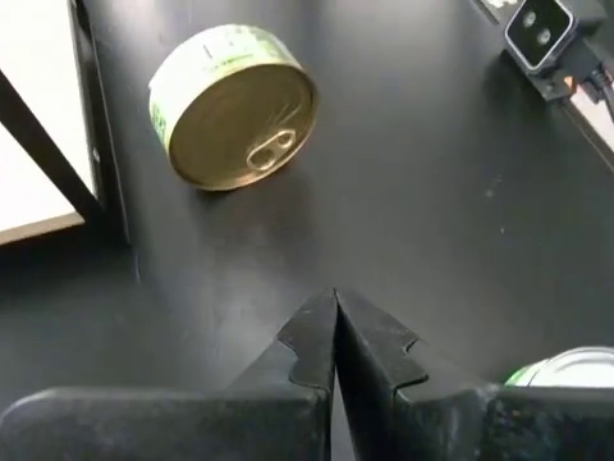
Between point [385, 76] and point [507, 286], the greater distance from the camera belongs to point [385, 76].
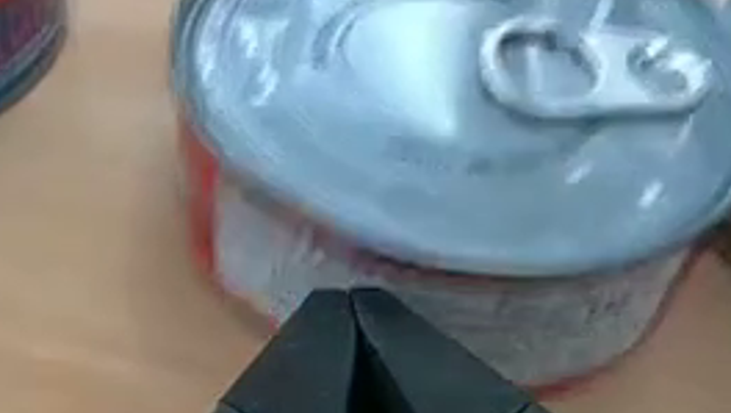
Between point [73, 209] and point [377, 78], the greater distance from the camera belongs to point [73, 209].
